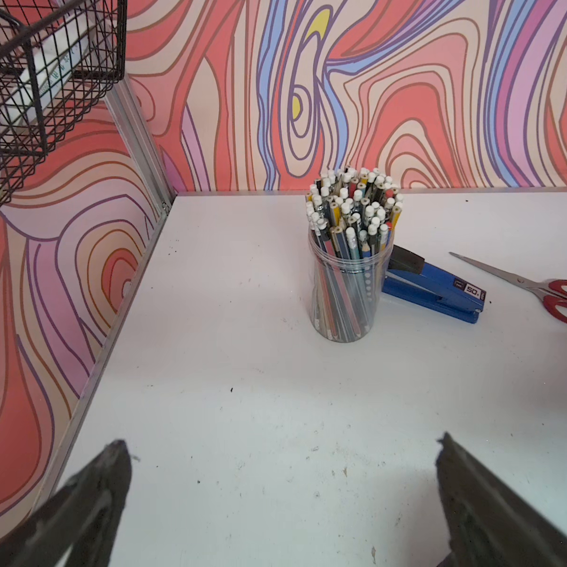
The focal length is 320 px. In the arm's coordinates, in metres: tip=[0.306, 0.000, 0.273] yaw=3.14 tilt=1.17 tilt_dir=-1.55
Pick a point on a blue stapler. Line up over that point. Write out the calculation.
Blue stapler: at (433, 291)
Spot straight below the gripper: (296, 531)
Gap right in the picture ≈ 0.185 m
Gap up in the picture ≈ 0.225 m
Picture right, in the arm's axes = (cos(yaw), sin(yaw)) = (cos(3.14), sin(3.14)) = (-1.000, 0.002)
Picture up, in the arm's axes = (-sin(yaw), cos(yaw)) = (-0.002, -1.000)
Move = gap right × picture right + gap up × picture up = 0.185 × (-1.000, 0.002) + 0.225 × (-0.002, -1.000) = (-0.185, -0.225) m
Target = tip + move = (0.306, 0.000) + (-0.185, -0.225) = (0.121, -0.225) m
Length of the move = √((-0.185)² + (-0.225)²) = 0.291 m
Already lined up (within 0.02 m)? 0.291 ≥ 0.02, so no
